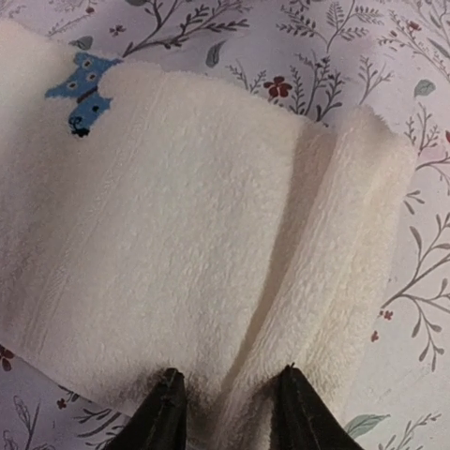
Prompt: camera frame (x right, y down, z forward): where is the small blue dog motif relative to the fingertip point, in mm?
Response: (-67, -112, 29)

